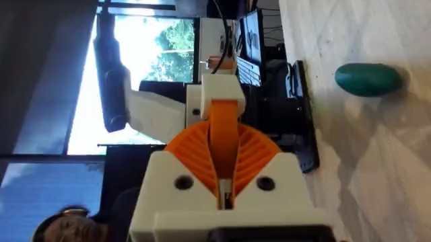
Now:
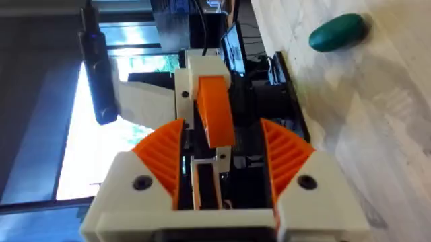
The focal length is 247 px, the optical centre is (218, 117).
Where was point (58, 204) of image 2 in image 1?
[69, 158]
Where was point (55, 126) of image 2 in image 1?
[66, 84]
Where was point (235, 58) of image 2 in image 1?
[252, 44]
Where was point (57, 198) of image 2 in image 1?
[68, 153]
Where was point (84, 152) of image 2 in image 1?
[93, 112]
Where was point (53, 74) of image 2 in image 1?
[64, 29]
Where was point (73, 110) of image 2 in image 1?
[83, 69]
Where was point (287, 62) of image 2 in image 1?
[307, 75]
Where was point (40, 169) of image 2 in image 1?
[51, 125]
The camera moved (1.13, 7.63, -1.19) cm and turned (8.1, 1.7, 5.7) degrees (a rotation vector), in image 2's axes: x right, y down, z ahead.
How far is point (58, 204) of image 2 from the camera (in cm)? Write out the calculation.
Same point in image 1: (69, 158)
Lens distortion: small
Corrected for the turn = (69, 158) rotated by (-8.1, -1.7, -5.7) degrees = (60, 212)
Disparity in y = 212 - 204 = 8 px, too small to triangulate
Estimated depth ≈ 212.8 cm
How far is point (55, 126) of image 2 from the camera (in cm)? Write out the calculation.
Same point in image 1: (66, 84)
Lens distortion: small
Corrected for the turn = (66, 84) rotated by (-8.1, -1.7, -5.7) degrees = (56, 135)
Disparity in y = 135 - 126 = 9 px, too small to triangulate
Estimated depth ≈ 246.8 cm
